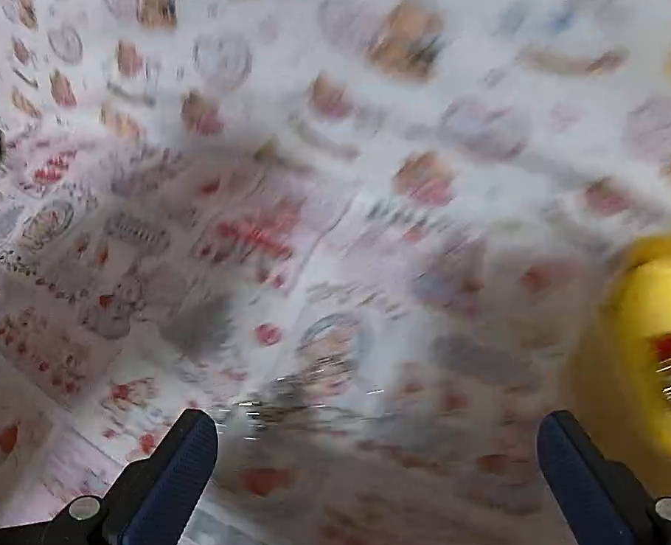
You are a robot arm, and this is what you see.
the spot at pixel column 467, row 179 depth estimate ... 20.0 cm
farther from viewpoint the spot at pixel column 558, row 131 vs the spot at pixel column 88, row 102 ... the spot at pixel column 88, row 102
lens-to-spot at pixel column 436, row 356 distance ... 16.5 cm
